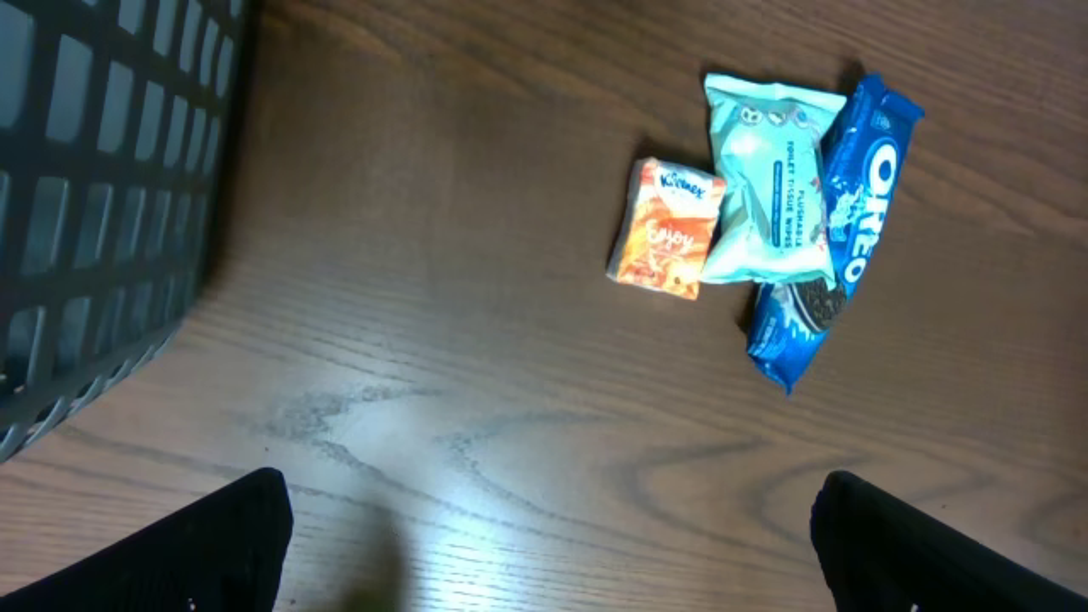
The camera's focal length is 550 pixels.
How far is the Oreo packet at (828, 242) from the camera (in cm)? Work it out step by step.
Actual span ≈ 18.7 cm
Opposite edges: (769, 376), (895, 91)
Span in pixels = √((895 - 769)² + (376 - 91)²) = 312 px
Depth = focal length · actual span / span in pixels = 550 · 18.7 / 312 = 33.0 cm
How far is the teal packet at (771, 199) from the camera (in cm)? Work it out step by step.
Actual span ≈ 11.7 cm
Opposite edges: (769, 281), (775, 84)
Span in pixels = √((775 - 769)² + (281 - 84)²) = 197 px
Depth = focal length · actual span / span in pixels = 550 · 11.7 / 197 = 32.7 cm
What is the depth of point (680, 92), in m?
0.335
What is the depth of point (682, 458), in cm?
36.7
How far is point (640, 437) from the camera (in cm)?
36.0
